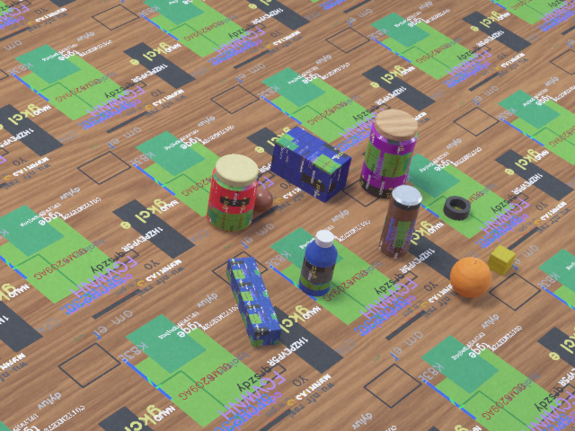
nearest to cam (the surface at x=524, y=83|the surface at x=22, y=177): the surface at x=22, y=177
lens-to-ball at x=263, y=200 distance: 2.67 m
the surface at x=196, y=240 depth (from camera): 2.61 m
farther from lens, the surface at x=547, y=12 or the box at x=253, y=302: the surface at x=547, y=12
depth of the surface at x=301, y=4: 3.23 m
